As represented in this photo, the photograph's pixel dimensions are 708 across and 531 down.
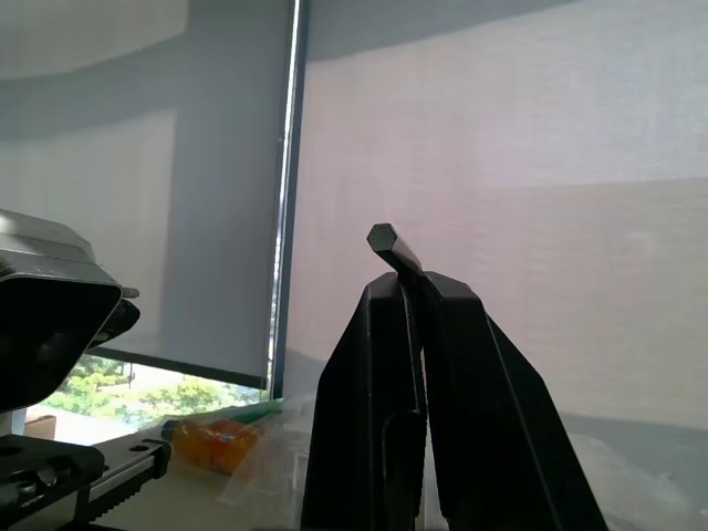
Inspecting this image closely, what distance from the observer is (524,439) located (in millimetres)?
59

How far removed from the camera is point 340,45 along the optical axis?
0.79 metres

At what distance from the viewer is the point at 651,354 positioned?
540mm

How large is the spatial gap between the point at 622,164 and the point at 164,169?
0.81m

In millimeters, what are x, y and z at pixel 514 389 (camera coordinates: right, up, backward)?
(24, -18, -63)

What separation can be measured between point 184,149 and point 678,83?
820 millimetres

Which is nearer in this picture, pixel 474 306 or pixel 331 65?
pixel 474 306

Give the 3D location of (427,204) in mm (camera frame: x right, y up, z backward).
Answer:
(127, 99, -701)

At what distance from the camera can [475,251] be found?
658mm

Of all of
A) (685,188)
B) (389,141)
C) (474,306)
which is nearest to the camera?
(474,306)

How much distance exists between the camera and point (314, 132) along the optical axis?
80.2cm

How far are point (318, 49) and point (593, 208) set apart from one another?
0.55 m

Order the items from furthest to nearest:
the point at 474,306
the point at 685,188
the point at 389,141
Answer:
the point at 389,141, the point at 685,188, the point at 474,306

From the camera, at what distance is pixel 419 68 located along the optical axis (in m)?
0.72

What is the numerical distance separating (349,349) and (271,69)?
2.836ft

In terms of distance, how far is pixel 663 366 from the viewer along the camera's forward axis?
53.3 cm

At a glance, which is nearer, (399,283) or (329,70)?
(399,283)

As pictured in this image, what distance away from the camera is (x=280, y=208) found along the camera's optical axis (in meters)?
0.82

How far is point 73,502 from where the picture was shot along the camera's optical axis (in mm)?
120

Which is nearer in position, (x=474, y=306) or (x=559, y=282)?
(x=474, y=306)

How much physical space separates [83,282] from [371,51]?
766mm

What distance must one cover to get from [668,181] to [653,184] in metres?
0.02

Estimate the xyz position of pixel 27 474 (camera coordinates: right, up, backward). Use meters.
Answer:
(-0.085, -0.055, -0.113)
